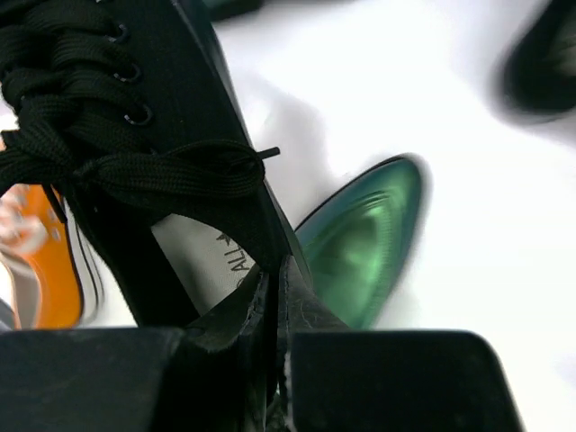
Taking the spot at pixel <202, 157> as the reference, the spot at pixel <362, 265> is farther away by 13 cm.
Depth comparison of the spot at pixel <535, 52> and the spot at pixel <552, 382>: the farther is the spot at pixel <552, 382>.
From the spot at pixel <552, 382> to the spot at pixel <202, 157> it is 32 cm.
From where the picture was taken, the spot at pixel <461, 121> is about 29 cm away.
